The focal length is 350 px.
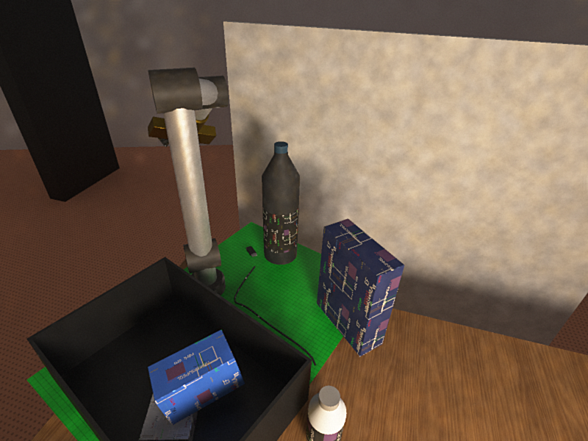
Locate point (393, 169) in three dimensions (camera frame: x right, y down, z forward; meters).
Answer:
(0.277, -0.142, 0.967)

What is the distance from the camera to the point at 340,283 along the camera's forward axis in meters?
0.669

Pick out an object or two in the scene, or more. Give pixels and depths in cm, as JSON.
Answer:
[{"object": "bottle", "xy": [280, 206], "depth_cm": 79.3}, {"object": "box", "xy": [194, 377], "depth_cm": 51.7}]

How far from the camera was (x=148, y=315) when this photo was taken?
29.42 inches

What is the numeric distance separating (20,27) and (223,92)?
6.209ft

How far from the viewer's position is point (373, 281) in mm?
574

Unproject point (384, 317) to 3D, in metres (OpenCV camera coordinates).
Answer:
(0.170, 0.182, 0.649)

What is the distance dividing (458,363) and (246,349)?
0.413 m

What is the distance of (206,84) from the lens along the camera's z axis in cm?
64.4

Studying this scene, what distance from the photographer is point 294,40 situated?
85.9 cm

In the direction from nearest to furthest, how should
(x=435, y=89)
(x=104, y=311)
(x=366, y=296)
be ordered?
1. (x=366, y=296)
2. (x=104, y=311)
3. (x=435, y=89)

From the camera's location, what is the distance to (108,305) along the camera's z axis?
0.656 meters

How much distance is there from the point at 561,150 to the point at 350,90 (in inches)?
20.38

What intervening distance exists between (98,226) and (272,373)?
6.162ft

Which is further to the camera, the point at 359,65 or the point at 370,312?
the point at 359,65

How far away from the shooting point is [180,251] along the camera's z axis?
194.4 centimetres

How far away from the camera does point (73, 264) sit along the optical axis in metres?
1.835

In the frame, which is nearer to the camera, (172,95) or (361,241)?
(172,95)
